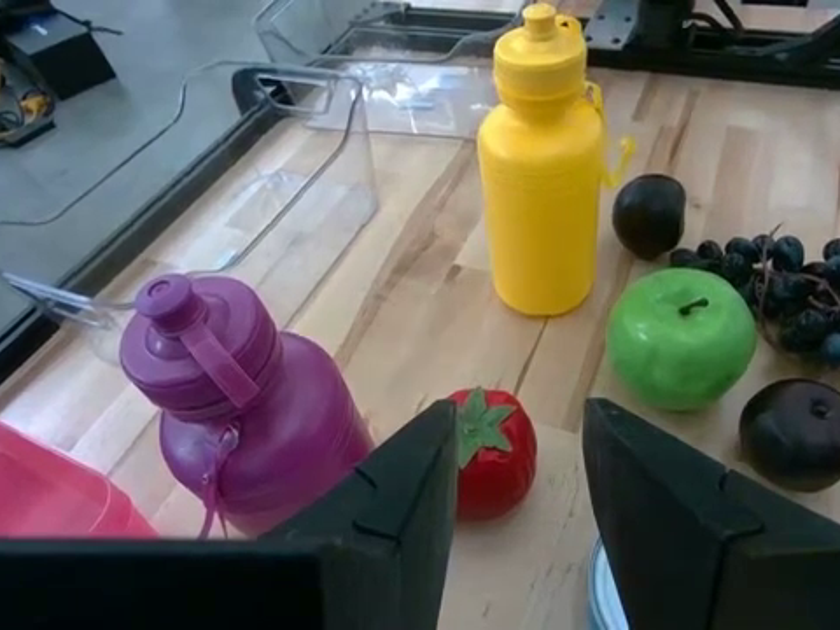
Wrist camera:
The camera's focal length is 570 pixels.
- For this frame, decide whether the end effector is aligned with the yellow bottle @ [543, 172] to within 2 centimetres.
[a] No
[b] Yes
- a
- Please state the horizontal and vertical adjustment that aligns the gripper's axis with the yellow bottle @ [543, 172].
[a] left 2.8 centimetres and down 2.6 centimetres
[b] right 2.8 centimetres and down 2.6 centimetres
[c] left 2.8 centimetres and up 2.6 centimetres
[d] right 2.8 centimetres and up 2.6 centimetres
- d
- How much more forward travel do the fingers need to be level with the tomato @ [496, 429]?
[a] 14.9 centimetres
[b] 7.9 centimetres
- a
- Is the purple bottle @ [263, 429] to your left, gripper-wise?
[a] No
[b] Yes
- b
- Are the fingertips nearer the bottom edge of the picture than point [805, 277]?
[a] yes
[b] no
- a
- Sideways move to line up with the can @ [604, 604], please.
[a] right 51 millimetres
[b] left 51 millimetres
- a
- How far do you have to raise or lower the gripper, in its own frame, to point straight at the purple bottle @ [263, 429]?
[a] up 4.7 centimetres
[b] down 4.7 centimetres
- b
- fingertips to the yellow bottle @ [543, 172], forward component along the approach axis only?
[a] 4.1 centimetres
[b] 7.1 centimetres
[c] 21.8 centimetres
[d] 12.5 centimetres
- c
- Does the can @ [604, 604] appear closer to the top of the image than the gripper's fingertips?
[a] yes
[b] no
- b
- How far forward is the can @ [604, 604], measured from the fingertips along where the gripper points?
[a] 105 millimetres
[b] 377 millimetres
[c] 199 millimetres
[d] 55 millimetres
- a
